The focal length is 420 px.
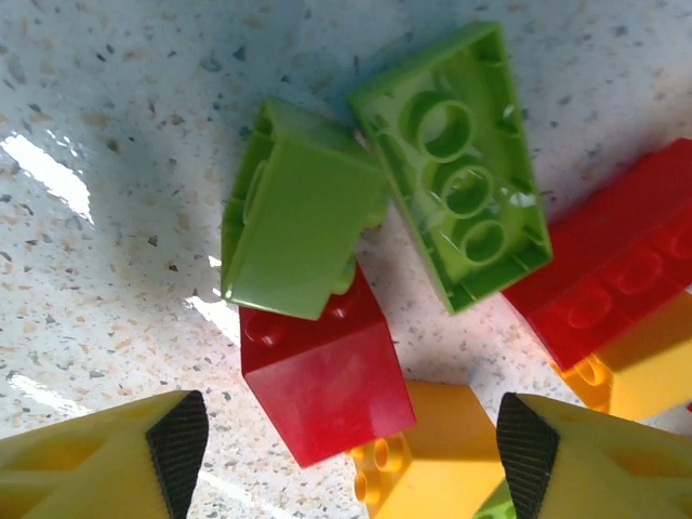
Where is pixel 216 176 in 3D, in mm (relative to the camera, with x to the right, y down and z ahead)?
(-29, -18, 94)

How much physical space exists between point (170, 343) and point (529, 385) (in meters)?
0.13

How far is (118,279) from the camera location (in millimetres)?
101

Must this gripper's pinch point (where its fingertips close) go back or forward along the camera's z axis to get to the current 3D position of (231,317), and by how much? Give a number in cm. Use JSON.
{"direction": "forward", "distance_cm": 2.1}

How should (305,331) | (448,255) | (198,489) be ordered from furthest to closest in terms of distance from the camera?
(198,489) → (448,255) → (305,331)

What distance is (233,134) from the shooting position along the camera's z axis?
0.09m

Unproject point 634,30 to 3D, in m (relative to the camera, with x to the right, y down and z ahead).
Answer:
(0.069, -0.054, 0.100)

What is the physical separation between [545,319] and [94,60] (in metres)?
0.12

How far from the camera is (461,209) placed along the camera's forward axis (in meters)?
0.10

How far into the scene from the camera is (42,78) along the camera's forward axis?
0.253ft

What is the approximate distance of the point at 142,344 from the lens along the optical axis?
0.11m

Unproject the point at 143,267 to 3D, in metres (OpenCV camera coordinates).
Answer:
(-0.049, 0.002, 0.101)

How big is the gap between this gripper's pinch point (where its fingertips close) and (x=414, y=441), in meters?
0.04

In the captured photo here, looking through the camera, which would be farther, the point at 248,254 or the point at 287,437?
the point at 287,437

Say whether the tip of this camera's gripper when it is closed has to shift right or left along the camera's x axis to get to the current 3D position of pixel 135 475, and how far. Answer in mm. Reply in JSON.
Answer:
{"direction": "left", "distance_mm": 34}

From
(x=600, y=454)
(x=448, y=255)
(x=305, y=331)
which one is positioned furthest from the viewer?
(x=448, y=255)

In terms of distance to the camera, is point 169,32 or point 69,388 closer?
point 169,32

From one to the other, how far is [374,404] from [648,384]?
8.7cm

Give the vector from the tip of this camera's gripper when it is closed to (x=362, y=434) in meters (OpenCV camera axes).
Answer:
(0.003, 0.008, 0.009)

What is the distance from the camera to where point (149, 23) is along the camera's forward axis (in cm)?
7.7

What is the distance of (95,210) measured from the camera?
91 mm

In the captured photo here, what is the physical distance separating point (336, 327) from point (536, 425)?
41mm

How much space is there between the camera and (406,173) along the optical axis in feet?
0.31

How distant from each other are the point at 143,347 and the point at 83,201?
43mm

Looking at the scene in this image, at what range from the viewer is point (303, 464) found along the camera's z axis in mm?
103

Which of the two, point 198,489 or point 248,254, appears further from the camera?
point 198,489

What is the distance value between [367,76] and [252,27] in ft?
0.08
